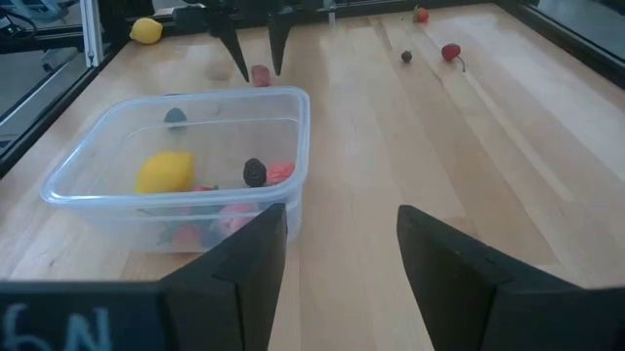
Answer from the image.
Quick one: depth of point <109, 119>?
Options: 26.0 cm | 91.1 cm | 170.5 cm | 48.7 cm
26.0 cm
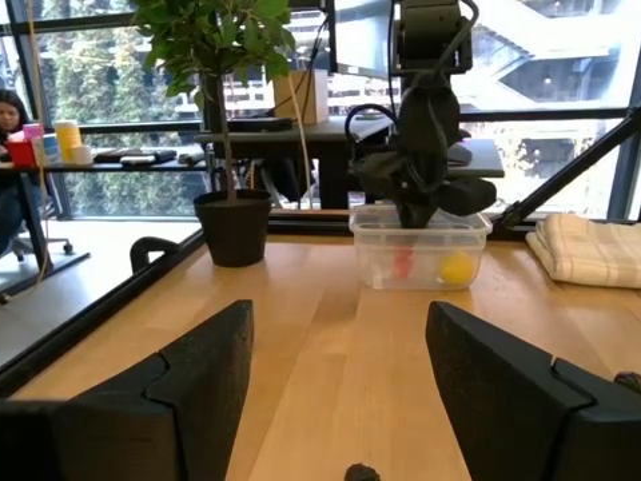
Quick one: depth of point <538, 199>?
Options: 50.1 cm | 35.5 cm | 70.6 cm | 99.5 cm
70.6 cm
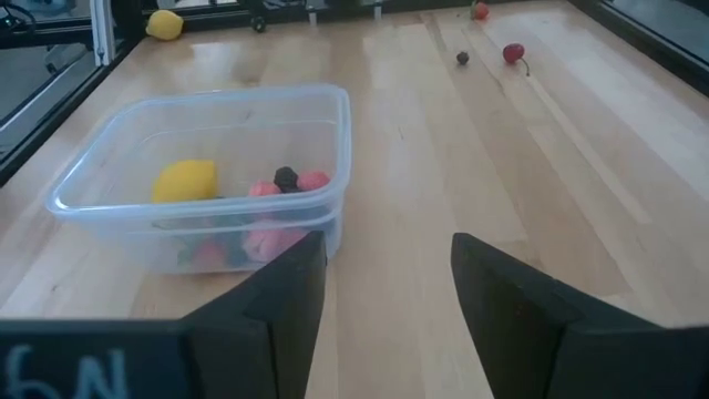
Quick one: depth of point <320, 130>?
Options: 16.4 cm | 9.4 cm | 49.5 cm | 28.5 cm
28.5 cm
